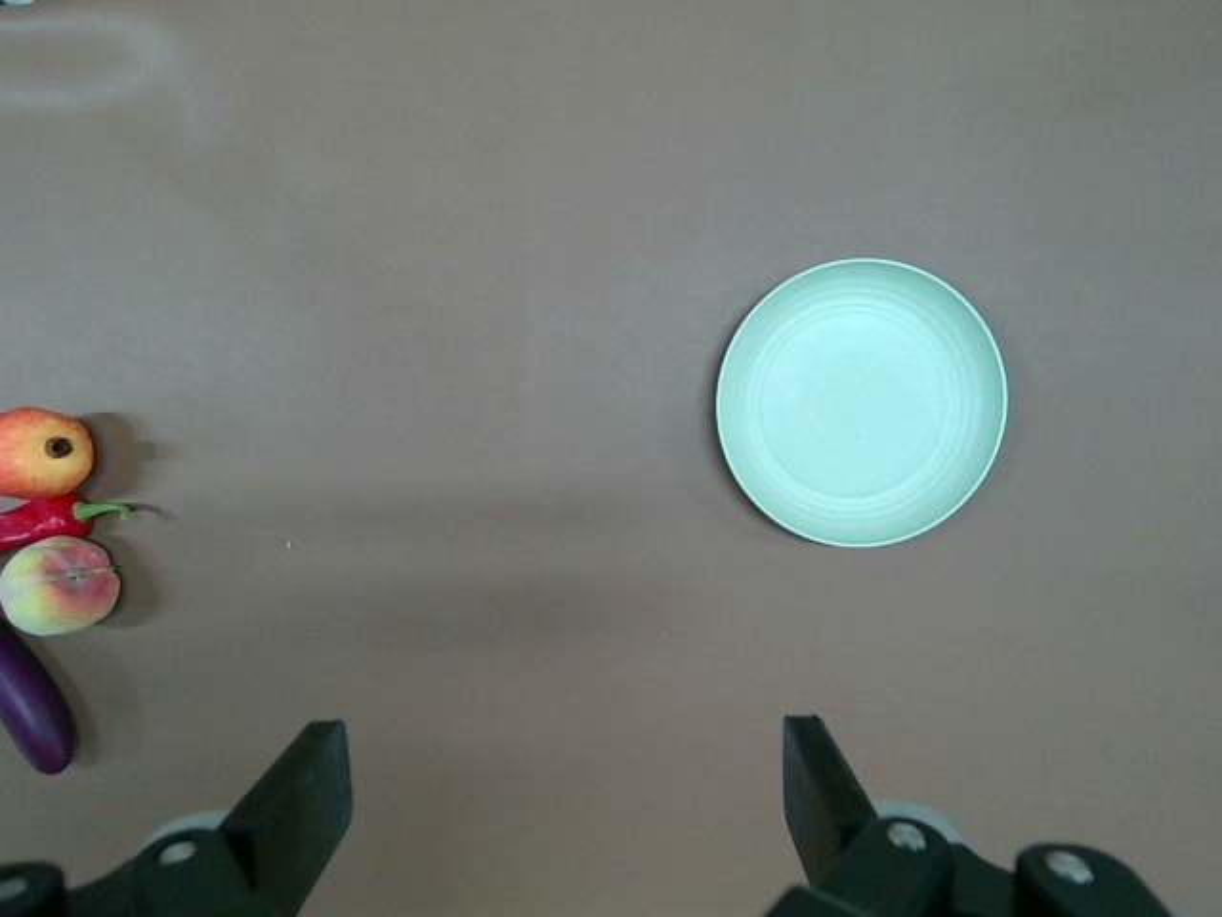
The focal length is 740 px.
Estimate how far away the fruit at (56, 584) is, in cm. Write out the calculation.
Actual size ≈ 7.7 cm
Edges: (39, 541), (75, 630)
Size in pixels = sqrt((75 - 39)^2 + (630 - 541)^2) = 96 px
Distance from the camera = focal length * actual size / size in pixels = 740 * 7.7 / 96 = 59.4 cm
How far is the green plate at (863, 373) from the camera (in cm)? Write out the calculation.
Actual size ≈ 22.6 cm
Edges: (716, 403), (1007, 403)
Size in pixels = 1007 - 716 = 291 px
Distance from the camera = focal length * actual size / size in pixels = 740 * 22.6 / 291 = 57.5 cm
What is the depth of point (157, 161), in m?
0.614
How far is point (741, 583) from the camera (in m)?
0.614
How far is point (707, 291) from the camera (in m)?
0.599
